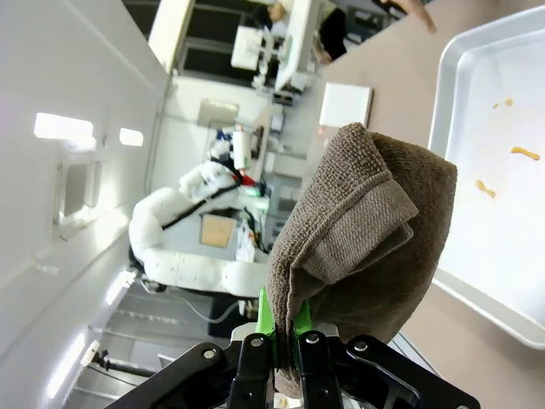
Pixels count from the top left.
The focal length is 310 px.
1. What is the depth value of the spot at pixel column 299, row 94?
4.86m
2. How far from the camera would you say the spot at pixel column 421, row 112 is?
0.50m
3. Between the spot at pixel column 355, row 249 and the spot at pixel column 12, row 89, what's closest to the camera?
the spot at pixel column 355, row 249
4. Determine the distance from the spot at pixel column 92, row 315 to the spot at pixel column 421, row 112.
4.01m
5. Tell me if the spot at pixel column 92, row 315 is nearer to the camera than 2.5m.
no
6. Taking depth into account, what's the distance between the spot at pixel column 239, row 56 and the spot at pixel column 12, row 89?
3.98m
7. The spot at pixel column 239, row 56 closer than 4m to the lens?
no
8. Let me check the distance from the spot at pixel column 210, row 26 to the spot at pixel column 299, row 94.
2.19m
